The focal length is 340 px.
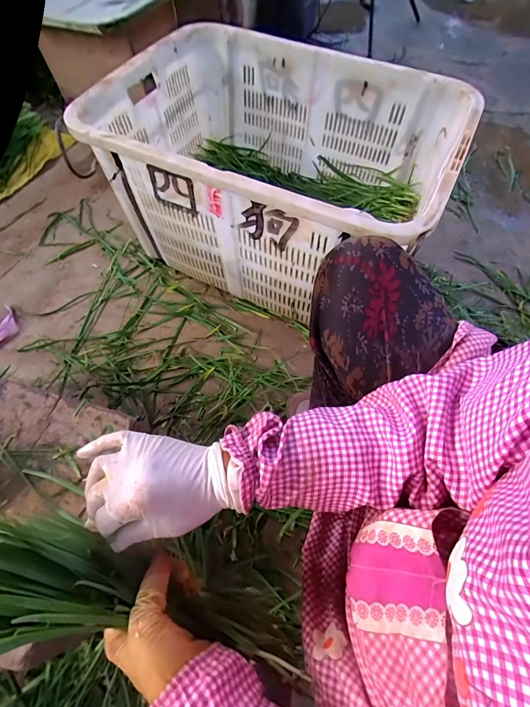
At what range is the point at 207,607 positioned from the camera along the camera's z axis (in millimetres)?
296

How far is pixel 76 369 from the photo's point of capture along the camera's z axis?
0.737 meters

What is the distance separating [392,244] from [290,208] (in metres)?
0.194

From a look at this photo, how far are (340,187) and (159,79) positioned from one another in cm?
46.6

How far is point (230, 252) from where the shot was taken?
2.258 ft

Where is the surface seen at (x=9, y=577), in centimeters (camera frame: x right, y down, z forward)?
(-17.8, 15.6, 23.7)

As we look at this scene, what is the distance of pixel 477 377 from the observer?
1.034 feet

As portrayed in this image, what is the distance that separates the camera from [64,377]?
0.729m

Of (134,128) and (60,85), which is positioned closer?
(134,128)

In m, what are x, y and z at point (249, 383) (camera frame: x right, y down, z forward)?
(-0.034, 0.064, 0.733)

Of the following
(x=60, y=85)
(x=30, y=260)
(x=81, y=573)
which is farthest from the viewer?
(x=60, y=85)

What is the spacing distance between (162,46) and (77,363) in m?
0.684

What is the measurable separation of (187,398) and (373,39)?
59.10 inches

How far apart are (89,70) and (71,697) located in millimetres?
1511

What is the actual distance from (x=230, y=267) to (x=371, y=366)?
0.454 m

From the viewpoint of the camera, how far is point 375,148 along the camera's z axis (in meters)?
0.813

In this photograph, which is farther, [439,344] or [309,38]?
[309,38]

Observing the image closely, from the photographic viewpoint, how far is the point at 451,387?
0.997 feet

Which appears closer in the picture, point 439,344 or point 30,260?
point 439,344

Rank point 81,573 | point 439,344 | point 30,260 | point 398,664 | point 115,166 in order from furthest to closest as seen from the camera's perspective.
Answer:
point 30,260, point 115,166, point 439,344, point 81,573, point 398,664

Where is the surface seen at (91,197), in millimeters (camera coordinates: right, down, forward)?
(-512, -460, 1006)

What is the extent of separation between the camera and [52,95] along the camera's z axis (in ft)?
3.996

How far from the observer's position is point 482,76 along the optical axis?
5.026 feet
